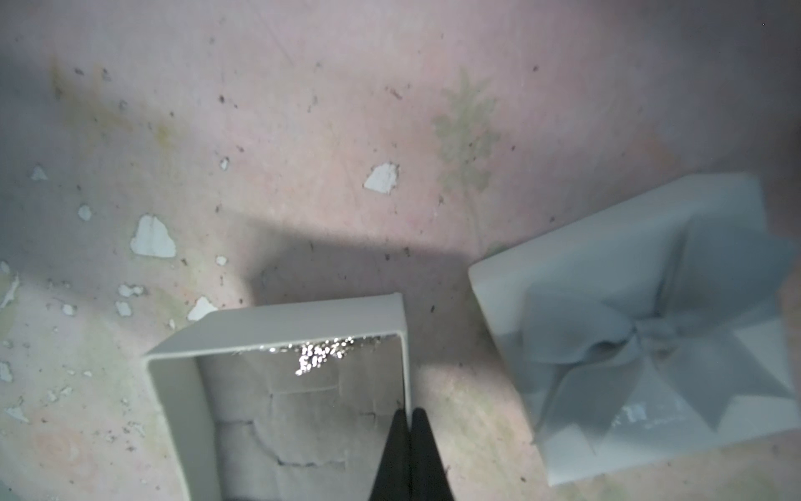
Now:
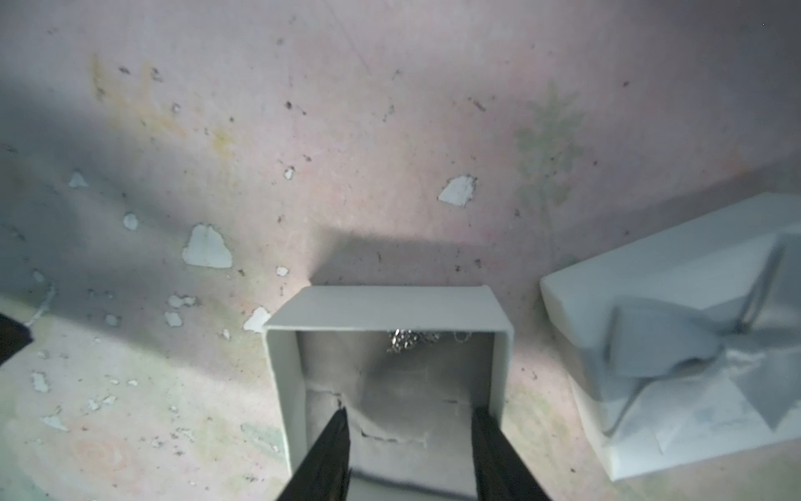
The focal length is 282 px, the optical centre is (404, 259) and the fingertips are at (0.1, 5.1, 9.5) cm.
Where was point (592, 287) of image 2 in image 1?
[508, 273]
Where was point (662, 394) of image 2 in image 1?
[583, 384]
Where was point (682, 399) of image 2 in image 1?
[605, 389]
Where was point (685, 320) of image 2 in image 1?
[596, 301]
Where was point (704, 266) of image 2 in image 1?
[613, 247]
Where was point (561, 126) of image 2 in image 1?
[476, 112]
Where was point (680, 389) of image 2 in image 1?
[600, 377]
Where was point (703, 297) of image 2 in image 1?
[616, 280]
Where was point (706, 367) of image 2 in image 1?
[618, 351]
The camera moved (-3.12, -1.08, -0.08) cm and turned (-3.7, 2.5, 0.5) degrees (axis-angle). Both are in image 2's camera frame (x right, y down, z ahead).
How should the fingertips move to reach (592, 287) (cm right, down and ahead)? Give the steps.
Match in image 1: (508, 273)
Lens distortion: small
Without the rotation = (508, 273) rotated by (3.7, -2.5, -0.5) degrees = (494, 254)
Shift in x = 494 - 592 = -98 px
Pixels from centre = 494 - 404 = 90 px
Depth = (focal length × move right - pixels from centre × move ahead) / shift = (282 × (-3.12) - 90 × (-0.08)) / (-98) = (-879.84 - (-7.2)) / (-98) = -872.64 / (-98) = 8.9 cm
Right of the camera = (x - centre x) × depth / focal length = (592 - 404) × 8.9 / 282 = 5.9 cm
Down from the camera = (y - centre y) × depth / focal length = (287 - 259) × 8.9 / 282 = 0.9 cm
Offset = (right, down, depth) - fingertips = (5.9, 0.9, 8.9) - (0.1, 5.1, 9.5) = (5.8, -4.2, -0.6) cm
If I closed now, would that point be between the fingertips? no
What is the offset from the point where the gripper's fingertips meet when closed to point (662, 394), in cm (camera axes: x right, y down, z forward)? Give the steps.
Match in image 1: (583, 384)
Lens distortion: small
Without the rotation = (583, 384) rotated by (3.7, -2.5, -0.5) degrees = (563, 358)
Shift in x = 563 - 662 = -99 px
Pixels from centre = 563 - 404 = 159 px
Depth = (focal length × move right - pixels from centre × move ahead) / shift = (282 × (-3.12) - 159 × (-0.08)) / (-99) = (-879.84 - (-12.72)) / (-99) = -867.12 / (-99) = 8.8 cm
Right of the camera ≈ 8.1 cm
Down from the camera ≈ 3.9 cm
Offset = (right, down, depth) - fingertips = (8.1, 3.9, 8.8) - (0.1, 5.1, 9.5) = (8.0, -1.2, -0.7) cm
If I closed now, would that point be between the fingertips? no
